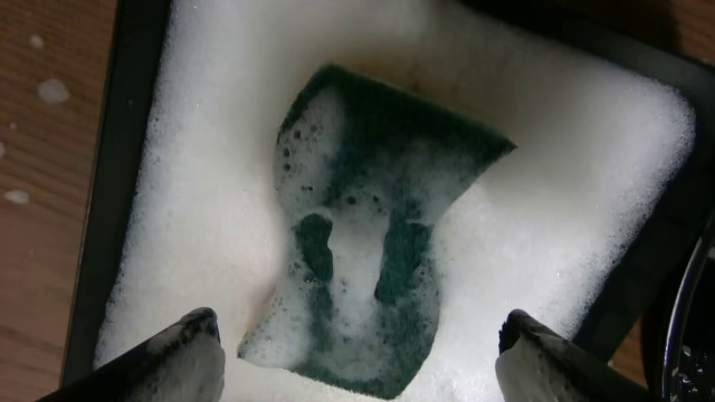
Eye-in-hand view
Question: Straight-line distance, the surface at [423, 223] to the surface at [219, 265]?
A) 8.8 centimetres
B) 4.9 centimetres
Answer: A)

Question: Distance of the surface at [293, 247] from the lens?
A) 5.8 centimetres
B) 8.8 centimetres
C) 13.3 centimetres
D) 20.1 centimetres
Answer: C)

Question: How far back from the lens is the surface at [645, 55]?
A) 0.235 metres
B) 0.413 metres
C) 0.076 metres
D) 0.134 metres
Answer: D)

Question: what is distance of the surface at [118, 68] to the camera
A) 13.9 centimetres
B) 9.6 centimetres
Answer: A)

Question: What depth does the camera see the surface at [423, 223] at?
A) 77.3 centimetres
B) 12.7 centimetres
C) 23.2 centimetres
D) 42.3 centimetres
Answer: B)

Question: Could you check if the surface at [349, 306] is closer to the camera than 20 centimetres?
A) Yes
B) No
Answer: A)

